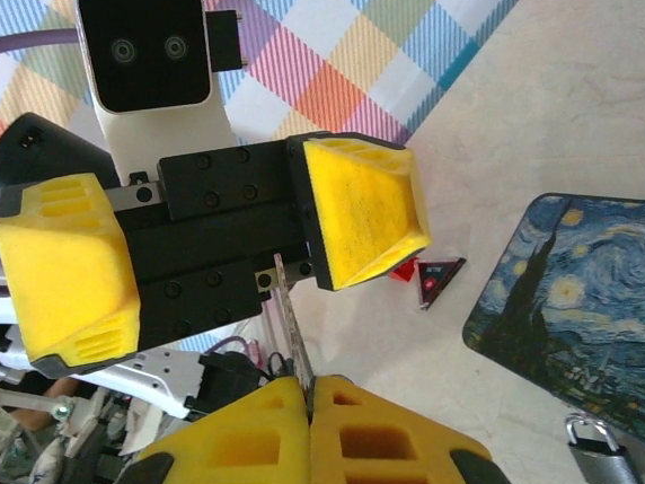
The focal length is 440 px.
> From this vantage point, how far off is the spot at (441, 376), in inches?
Depth: 16.6 in.
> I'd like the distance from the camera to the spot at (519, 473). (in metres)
0.326 m or so.
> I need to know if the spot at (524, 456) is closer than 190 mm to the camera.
No
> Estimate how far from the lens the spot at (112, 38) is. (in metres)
0.149 m or so.
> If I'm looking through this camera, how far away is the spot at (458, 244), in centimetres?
The camera is 49.1 cm from the spot at (458, 244).
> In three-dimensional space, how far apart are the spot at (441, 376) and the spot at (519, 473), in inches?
Around 4.3 in, point to point.
